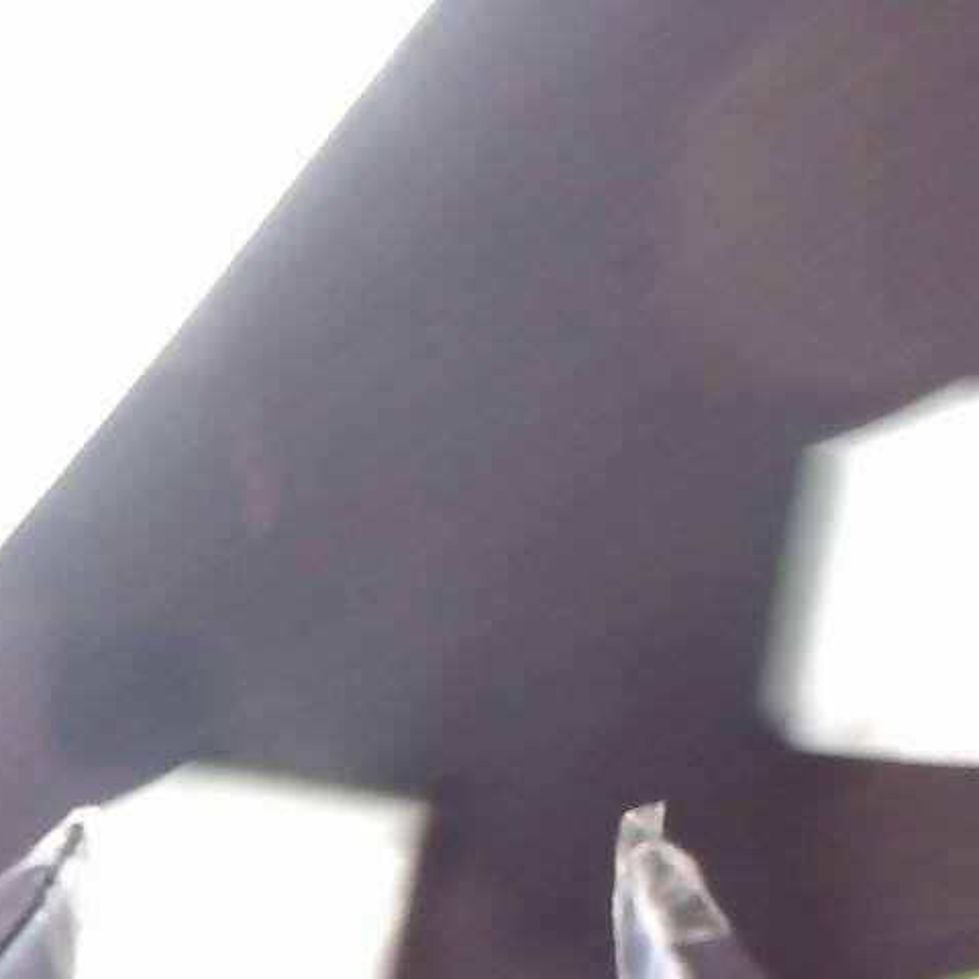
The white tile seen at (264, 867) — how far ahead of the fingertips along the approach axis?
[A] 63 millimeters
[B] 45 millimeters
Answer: B
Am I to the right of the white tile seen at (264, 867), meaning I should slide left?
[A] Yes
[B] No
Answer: A
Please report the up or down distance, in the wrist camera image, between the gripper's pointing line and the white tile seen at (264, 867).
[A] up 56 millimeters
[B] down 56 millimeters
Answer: B
